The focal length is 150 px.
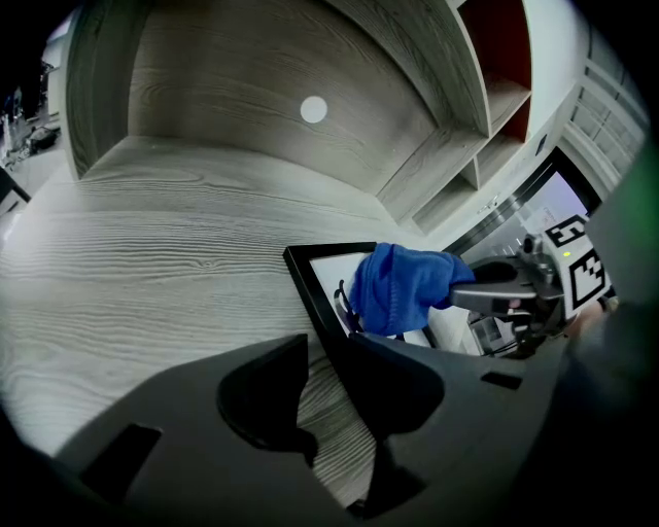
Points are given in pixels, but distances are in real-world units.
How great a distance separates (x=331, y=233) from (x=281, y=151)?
0.207 meters

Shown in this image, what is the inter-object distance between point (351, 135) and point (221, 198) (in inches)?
11.55

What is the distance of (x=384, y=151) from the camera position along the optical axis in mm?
335

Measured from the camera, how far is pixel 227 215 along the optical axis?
130 millimetres

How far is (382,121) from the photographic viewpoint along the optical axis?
262 mm

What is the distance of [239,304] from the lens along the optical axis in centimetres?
9.6

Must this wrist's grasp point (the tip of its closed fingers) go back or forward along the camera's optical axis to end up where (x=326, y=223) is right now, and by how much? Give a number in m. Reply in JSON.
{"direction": "forward", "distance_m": 0.104}

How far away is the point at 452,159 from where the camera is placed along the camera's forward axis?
282 millimetres

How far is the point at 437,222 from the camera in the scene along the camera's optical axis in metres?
0.545

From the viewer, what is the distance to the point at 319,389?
0.293ft

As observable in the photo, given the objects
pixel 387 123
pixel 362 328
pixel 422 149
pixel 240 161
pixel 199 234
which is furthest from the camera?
pixel 422 149

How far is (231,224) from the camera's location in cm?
12.7

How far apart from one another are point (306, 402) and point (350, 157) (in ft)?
1.380

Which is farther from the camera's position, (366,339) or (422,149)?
(422,149)

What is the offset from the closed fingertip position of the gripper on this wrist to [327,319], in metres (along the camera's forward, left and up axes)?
(0.004, 0.009, 0.010)

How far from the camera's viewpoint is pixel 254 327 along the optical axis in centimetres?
9.3

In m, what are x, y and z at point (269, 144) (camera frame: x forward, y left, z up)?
(0.237, 0.111, 0.218)

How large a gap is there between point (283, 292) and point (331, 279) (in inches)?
1.73

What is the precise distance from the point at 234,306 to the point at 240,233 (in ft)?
0.223

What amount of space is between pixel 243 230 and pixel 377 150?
0.370 m

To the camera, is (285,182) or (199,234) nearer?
(199,234)

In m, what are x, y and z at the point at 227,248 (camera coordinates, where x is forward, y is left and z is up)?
(0.113, 0.083, 0.011)

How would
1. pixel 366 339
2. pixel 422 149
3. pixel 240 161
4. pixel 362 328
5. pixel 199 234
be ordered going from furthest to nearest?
pixel 422 149 → pixel 240 161 → pixel 362 328 → pixel 199 234 → pixel 366 339

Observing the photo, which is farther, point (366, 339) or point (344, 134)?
point (344, 134)

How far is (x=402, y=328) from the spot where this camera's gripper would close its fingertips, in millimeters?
65

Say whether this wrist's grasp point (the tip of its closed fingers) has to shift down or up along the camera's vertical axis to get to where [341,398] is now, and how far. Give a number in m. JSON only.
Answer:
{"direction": "down", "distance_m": 0.046}

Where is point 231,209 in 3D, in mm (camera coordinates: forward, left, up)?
(137, 99, 53)
